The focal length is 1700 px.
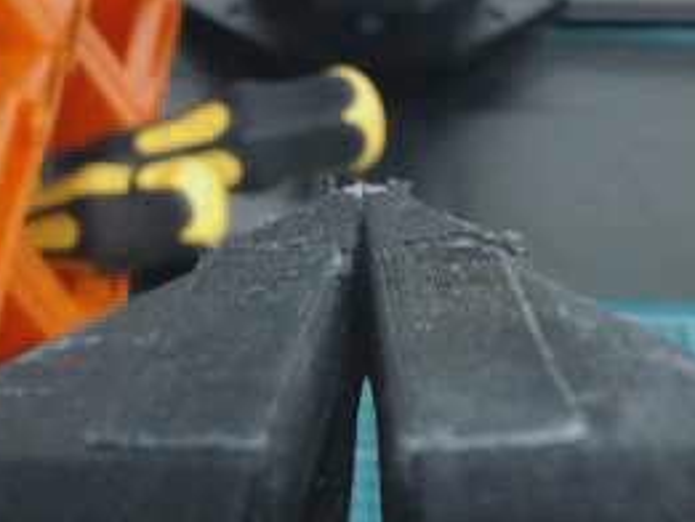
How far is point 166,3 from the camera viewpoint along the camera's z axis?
1.976 feet

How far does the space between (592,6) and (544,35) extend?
0.030 metres

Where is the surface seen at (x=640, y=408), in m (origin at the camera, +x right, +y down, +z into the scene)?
(0.011, 0.005, 0.063)

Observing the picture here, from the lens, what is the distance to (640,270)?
65.0cm

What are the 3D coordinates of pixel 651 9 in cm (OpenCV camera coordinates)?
(14.5, -12.0, 79.9)

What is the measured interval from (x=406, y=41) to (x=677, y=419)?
0.692m

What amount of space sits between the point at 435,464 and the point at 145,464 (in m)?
0.010

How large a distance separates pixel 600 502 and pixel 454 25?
0.711 metres

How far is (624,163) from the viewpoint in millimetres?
708

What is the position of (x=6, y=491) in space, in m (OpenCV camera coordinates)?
(-0.011, 0.008, 0.058)

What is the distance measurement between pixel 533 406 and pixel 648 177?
650 millimetres

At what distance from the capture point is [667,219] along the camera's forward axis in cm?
67.7

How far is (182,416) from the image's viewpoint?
0.212 feet

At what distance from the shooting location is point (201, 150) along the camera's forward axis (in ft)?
1.587

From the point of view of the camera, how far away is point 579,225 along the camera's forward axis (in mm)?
672

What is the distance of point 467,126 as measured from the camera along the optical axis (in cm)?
72.6

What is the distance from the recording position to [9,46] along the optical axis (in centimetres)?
41.7
